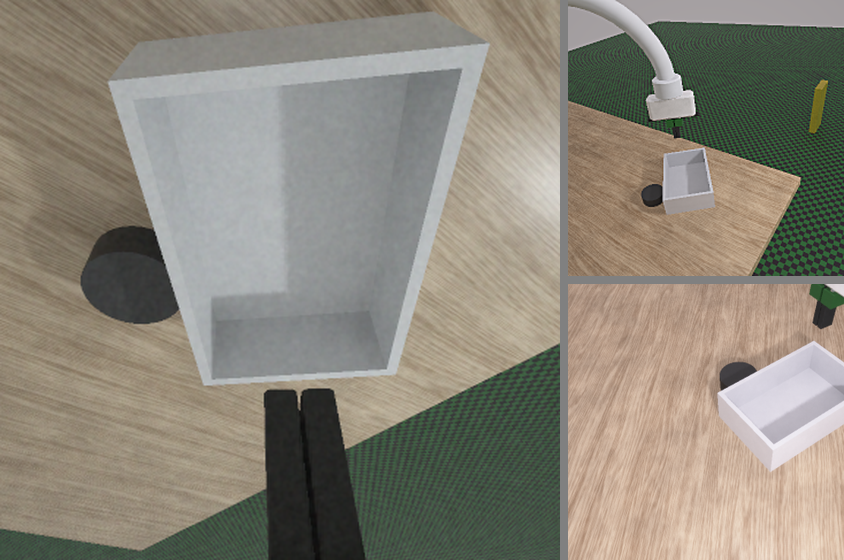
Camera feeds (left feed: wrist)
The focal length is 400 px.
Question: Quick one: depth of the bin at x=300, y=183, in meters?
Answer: 0.220 m.

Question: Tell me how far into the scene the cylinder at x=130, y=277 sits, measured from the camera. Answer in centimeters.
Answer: That's 22.9 cm.

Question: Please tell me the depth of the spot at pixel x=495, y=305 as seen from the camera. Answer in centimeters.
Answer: Depth: 30.4 cm.

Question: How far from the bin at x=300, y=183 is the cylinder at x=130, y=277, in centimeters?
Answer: 11.3 cm

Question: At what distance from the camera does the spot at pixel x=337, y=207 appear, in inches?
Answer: About 9.1 in from the camera.

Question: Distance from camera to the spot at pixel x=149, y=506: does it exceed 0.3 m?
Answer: Yes

